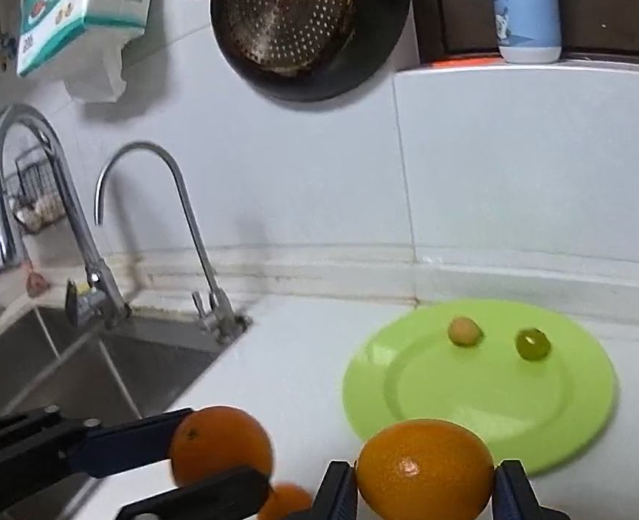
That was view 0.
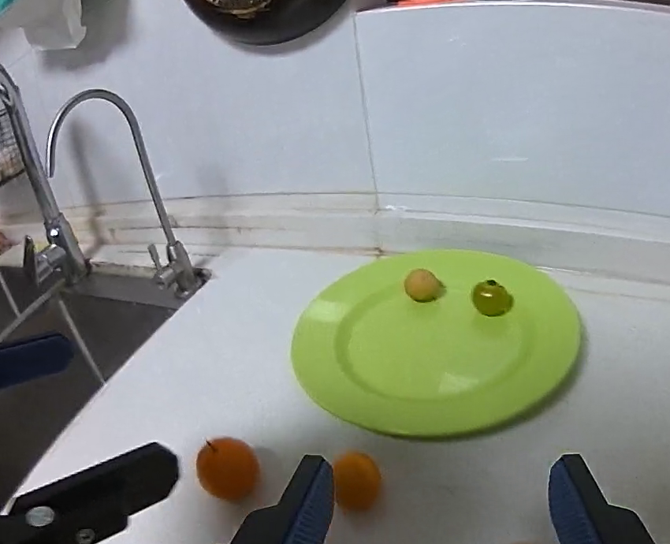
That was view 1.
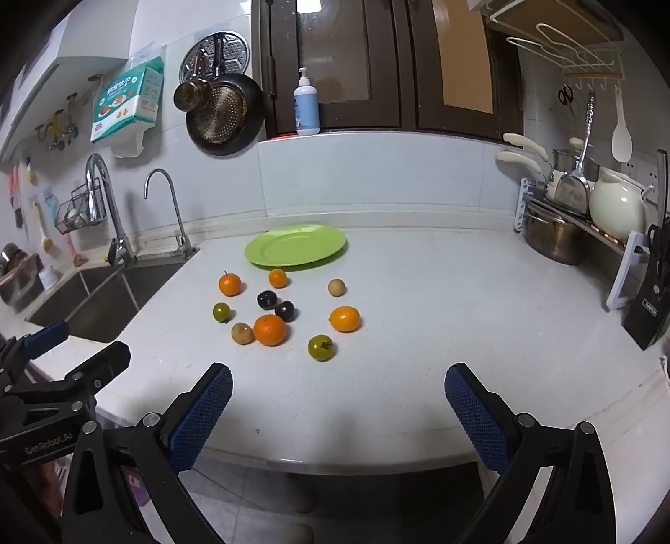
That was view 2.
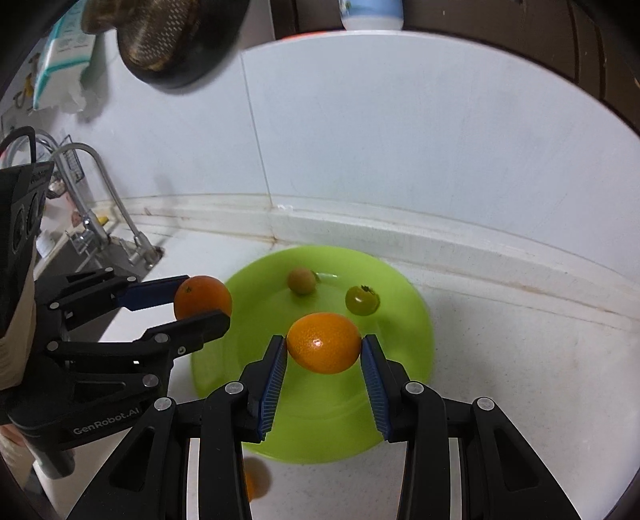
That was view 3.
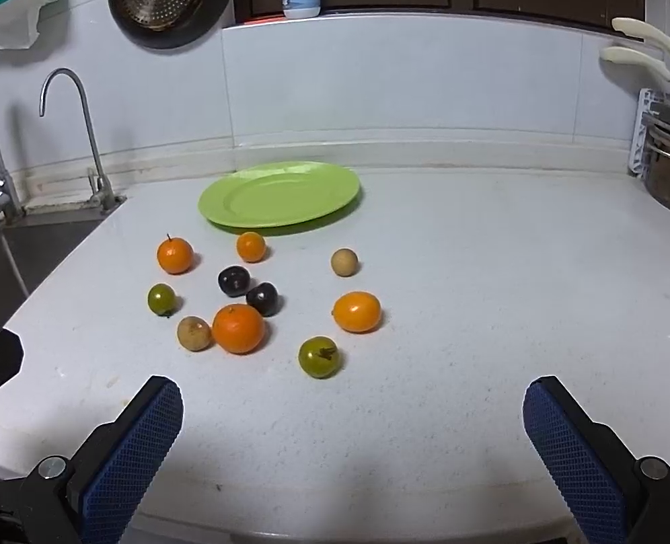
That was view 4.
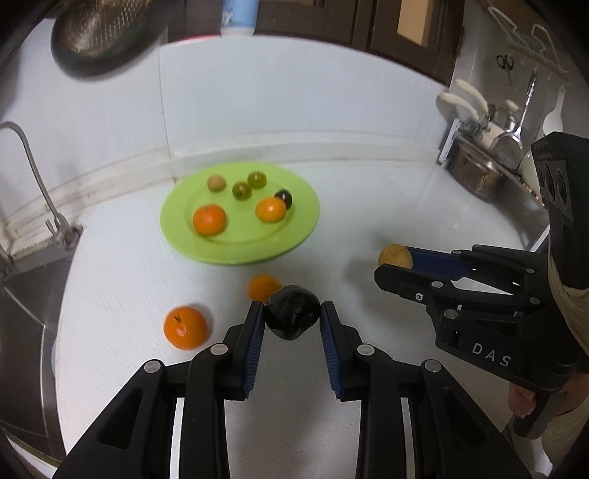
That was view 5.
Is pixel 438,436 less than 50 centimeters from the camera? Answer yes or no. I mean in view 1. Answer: Yes.
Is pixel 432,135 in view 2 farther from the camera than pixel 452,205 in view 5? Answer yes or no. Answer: Yes.
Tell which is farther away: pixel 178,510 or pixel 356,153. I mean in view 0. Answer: Pixel 356,153.
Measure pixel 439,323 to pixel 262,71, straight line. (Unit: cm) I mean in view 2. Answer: Approx. 72.2 centimeters.
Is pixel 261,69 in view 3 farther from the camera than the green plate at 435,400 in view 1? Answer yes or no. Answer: No.
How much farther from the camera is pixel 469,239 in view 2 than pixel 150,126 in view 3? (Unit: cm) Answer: 32.0 centimeters.
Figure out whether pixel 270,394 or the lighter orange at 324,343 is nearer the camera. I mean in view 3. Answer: Pixel 270,394.
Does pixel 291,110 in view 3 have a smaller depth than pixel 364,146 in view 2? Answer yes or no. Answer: Yes.
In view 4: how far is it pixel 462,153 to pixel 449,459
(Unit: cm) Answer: Approx. 52.0 centimeters.
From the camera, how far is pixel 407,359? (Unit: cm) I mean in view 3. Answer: Approx. 18.5 centimeters.
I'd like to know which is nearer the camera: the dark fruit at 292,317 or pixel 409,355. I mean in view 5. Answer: The dark fruit at 292,317.
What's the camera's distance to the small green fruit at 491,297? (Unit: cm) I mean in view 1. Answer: Approx. 36.6 centimeters.
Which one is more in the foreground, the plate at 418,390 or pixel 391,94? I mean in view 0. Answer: The plate at 418,390.
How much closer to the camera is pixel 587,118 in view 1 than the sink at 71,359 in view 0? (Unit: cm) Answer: 27.9 centimeters.
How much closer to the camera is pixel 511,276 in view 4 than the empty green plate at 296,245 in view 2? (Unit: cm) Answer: 18.6 centimeters.
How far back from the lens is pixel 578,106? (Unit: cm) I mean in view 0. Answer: Approx. 33.4 centimeters.
